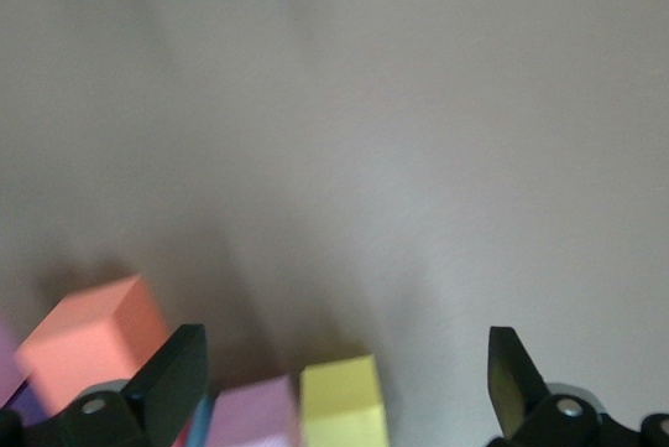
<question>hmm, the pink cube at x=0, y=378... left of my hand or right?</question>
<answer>left</answer>
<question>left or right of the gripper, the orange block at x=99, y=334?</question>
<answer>left</answer>
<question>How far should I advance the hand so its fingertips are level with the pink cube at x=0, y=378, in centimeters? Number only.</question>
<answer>17.5</answer>
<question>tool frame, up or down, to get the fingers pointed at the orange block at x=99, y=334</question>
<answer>down</answer>
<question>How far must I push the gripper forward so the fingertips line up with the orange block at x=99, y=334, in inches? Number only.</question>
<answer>5.5</answer>
